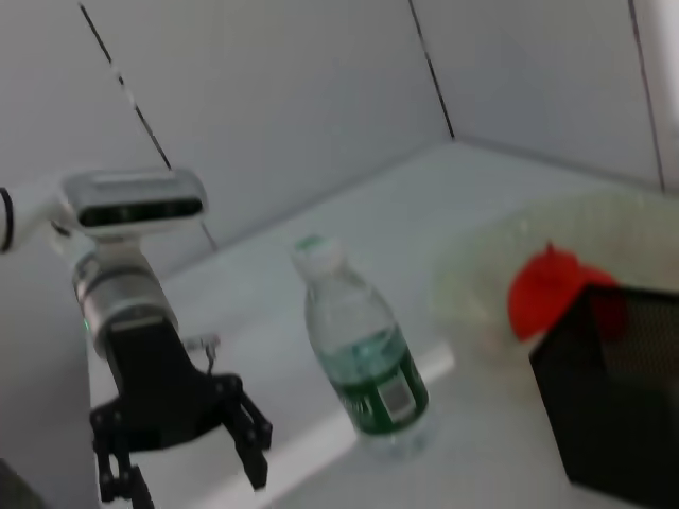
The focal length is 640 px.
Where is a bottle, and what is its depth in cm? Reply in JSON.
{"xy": [361, 355], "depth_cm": 41.0}
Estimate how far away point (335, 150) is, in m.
0.951
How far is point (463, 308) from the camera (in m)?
0.530
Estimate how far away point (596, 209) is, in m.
0.566
